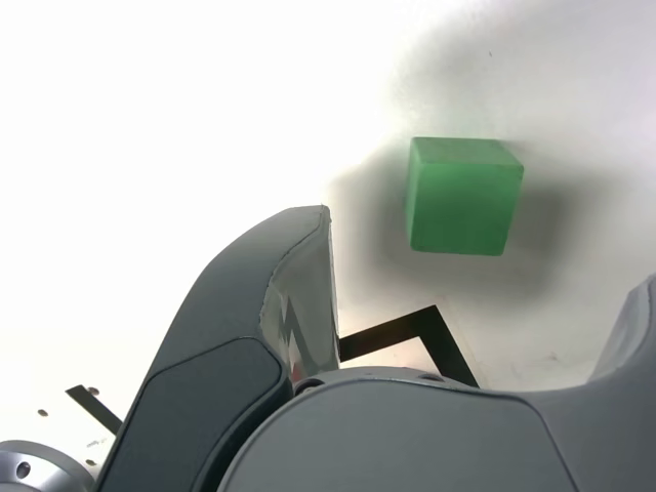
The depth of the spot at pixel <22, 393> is 13in.
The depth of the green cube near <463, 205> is 6in.
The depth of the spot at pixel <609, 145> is 7in.
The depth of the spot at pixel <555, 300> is 9in.
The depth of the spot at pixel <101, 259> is 10in.
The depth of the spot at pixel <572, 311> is 9in.
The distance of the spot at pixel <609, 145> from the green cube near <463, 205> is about 3in.
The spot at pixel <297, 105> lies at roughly 7in from the camera.
